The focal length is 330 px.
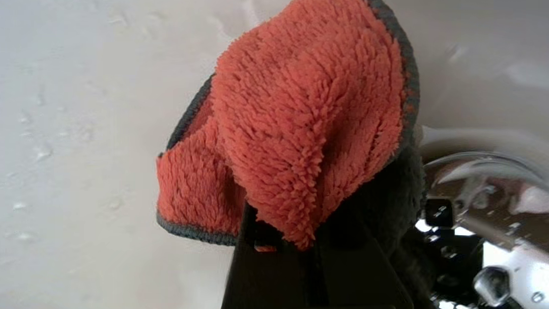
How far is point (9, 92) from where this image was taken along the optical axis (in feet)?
0.483

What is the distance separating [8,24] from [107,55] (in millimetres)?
49

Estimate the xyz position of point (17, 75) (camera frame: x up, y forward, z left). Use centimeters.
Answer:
(3.6, 14.6, 11.7)

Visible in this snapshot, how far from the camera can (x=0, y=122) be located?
149mm

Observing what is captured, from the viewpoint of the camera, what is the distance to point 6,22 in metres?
0.143

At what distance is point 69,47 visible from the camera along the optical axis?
0.141 m

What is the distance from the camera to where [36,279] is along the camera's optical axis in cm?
15.2

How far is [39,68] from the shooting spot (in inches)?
5.68

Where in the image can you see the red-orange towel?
(306,105)

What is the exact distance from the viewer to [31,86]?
146mm

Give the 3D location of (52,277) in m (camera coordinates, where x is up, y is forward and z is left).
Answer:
(-0.059, 0.152, 0.107)

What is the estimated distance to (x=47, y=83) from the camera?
0.145 m

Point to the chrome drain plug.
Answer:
(499, 222)
